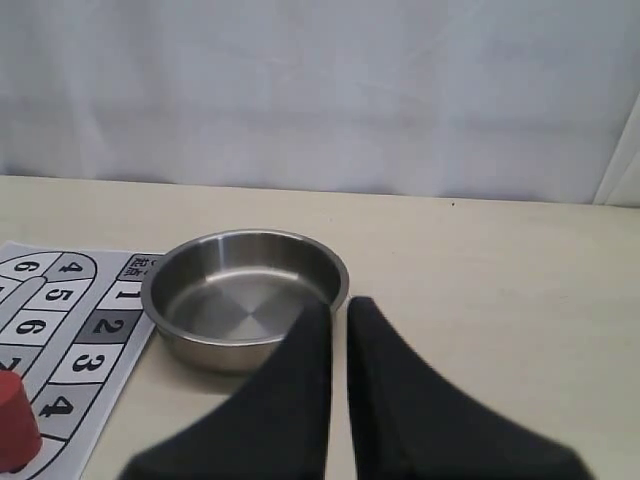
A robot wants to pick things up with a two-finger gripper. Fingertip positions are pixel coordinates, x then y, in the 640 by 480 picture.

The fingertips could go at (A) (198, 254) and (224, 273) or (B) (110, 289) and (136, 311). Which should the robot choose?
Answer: A

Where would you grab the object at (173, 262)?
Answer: [[133, 310], [178, 307]]

